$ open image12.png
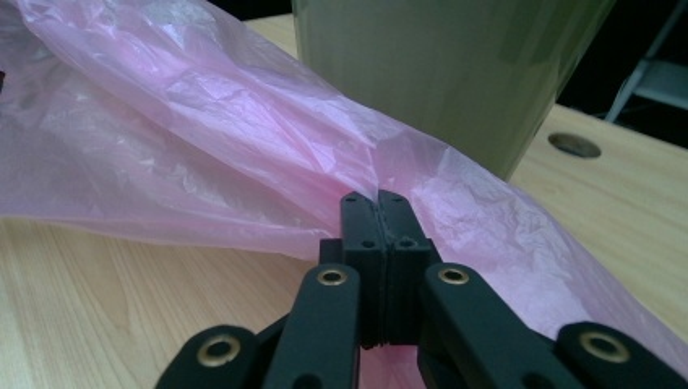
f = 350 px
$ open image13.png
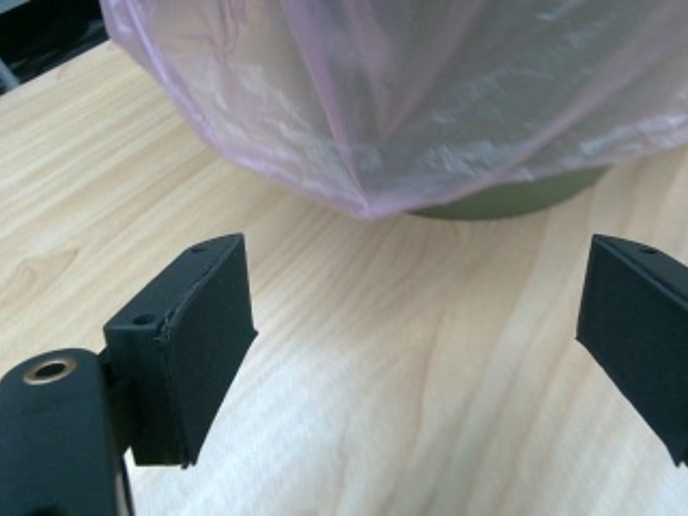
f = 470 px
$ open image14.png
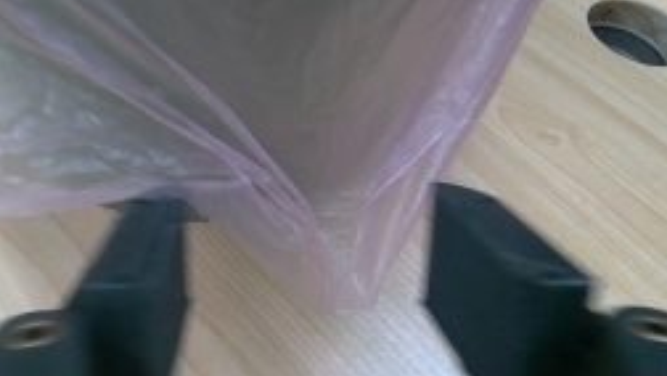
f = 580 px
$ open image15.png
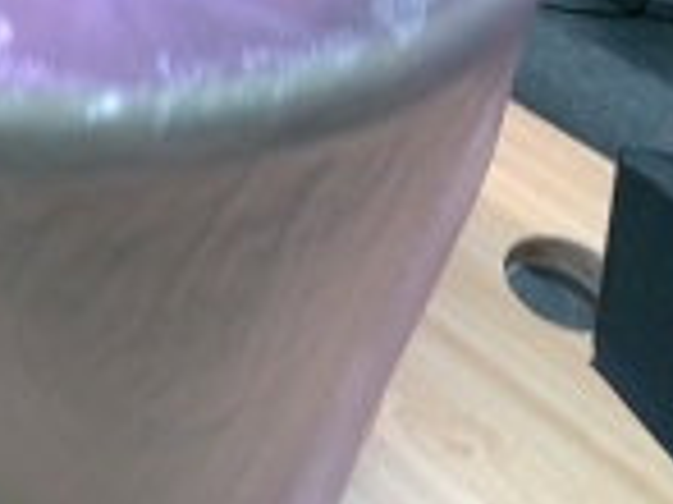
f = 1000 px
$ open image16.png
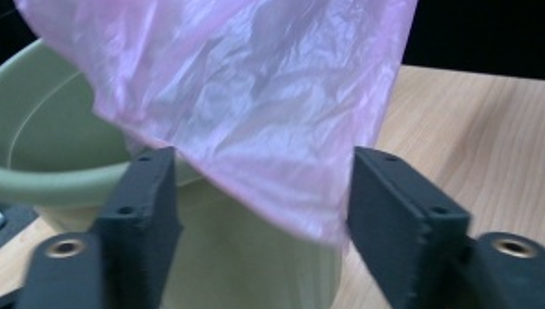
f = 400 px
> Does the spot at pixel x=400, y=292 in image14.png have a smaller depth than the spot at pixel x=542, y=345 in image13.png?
nope
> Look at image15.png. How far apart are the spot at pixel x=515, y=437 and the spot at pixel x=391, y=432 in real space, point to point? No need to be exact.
43mm
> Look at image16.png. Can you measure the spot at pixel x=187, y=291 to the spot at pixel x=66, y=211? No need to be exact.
84mm
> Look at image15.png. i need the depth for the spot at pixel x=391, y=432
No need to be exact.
345mm
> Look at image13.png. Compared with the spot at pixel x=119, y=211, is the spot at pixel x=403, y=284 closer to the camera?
yep
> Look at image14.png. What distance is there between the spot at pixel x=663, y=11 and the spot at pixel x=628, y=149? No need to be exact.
108mm
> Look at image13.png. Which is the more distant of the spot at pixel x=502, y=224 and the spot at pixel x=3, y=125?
the spot at pixel x=3, y=125
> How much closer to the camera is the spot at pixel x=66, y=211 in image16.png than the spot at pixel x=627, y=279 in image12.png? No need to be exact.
89mm
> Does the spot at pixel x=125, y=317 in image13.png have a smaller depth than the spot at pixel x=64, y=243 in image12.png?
yep
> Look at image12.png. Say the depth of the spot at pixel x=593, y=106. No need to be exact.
1737mm
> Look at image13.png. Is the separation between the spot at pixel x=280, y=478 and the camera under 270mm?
yep
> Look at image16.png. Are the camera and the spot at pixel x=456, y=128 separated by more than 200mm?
yep
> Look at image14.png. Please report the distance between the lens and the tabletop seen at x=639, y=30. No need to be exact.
325mm
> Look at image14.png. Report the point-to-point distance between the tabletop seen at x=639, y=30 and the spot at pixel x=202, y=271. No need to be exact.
270mm
